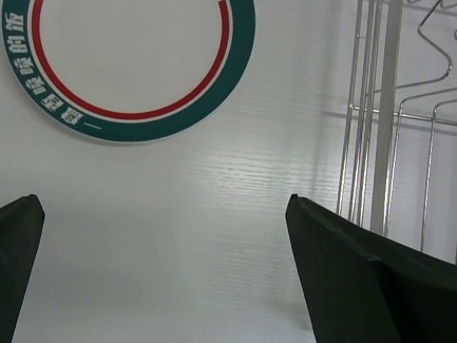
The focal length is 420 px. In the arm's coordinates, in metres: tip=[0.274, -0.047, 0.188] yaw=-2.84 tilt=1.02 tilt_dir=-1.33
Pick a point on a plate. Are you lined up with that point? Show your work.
Plate: at (129, 5)
Going straight down, the gripper lands at: (151, 211)
Error right in the image ≈ -0.018 m
Error up in the image ≈ 0.167 m
Image right, in the arm's axes = (cos(yaw), sin(yaw)) = (cos(-2.84), sin(-2.84)) = (-0.955, -0.297)
Image up, in the arm's axes = (-sin(yaw), cos(yaw)) = (0.297, -0.955)
Move = error right · image right + error up · image up = -0.018 · (-0.955, -0.297) + 0.167 · (0.297, -0.955) = (0.067, -0.154) m
New position = tip + move = (0.274, -0.047) + (0.067, -0.154) = (0.341, -0.201) m
Length of the move = √(0.067² + (-0.154)²) = 0.168 m
Lined up (within 0.02 m)? 0.168 ≥ 0.02, so no
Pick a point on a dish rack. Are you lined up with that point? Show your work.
Dish rack: at (429, 162)
Going straight down, the gripper lands at: (151, 211)
Error right in the image ≈ 0.236 m
Error up in the image ≈ 0.039 m
Image right, in the arm's axes = (cos(yaw), sin(yaw)) = (cos(-2.84), sin(-2.84)) = (-0.955, -0.297)
Image up, in the arm's axes = (-sin(yaw), cos(yaw)) = (0.297, -0.955)
Move = error right · image right + error up · image up = 0.236 · (-0.955, -0.297) + 0.039 · (0.297, -0.955) = (-0.214, -0.107) m
New position = tip + move = (0.274, -0.047) + (-0.214, -0.107) = (0.060, -0.154) m
Length of the move = √((-0.214)² + (-0.107)²) = 0.239 m
Lined up (within 0.02 m)? 0.239 ≥ 0.02, so no
